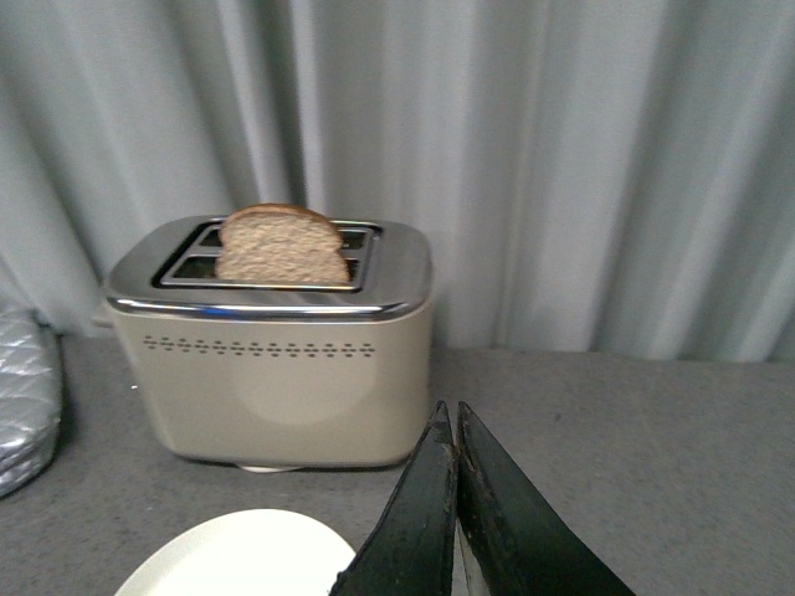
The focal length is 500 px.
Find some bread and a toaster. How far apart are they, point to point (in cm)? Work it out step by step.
Bread: at (271, 241), depth ≈ 37.6 cm
Toaster: at (280, 375), depth ≈ 37.2 cm
Difference in the image plane ≈ 10.2 cm
Depth difference = 37.6 - 37.2 = 0.4 cm
Distance = sqrt(difference in the image plane^2 + depth difference^2) = sqrt(10.2^2 + 0.4^2) = 10.2 cm
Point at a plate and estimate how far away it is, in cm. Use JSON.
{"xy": [257, 551], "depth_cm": 37.6}
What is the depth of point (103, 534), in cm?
39.4
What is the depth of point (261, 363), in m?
0.367
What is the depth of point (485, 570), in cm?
7.4
